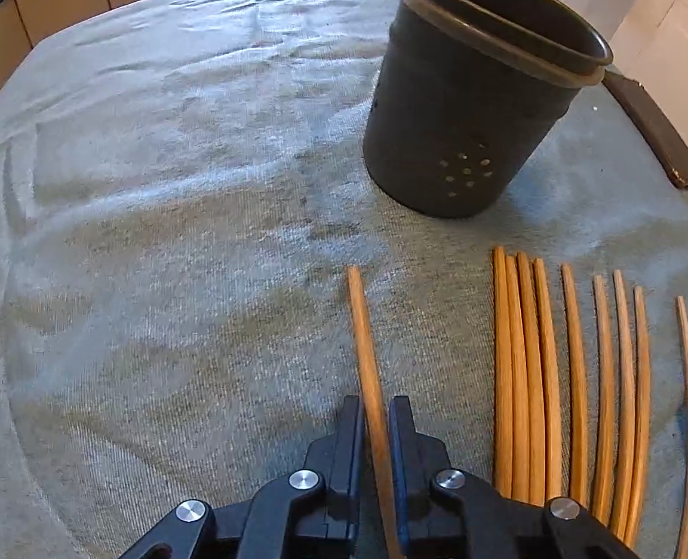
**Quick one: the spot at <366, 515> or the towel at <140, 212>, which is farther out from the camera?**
The towel at <140, 212>.

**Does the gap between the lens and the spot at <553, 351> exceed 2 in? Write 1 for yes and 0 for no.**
1

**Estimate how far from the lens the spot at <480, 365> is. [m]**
0.136 m.

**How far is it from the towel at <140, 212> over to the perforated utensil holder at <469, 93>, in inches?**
5.8 in.

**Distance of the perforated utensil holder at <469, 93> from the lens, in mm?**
104 mm.

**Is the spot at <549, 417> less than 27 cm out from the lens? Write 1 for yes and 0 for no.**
1

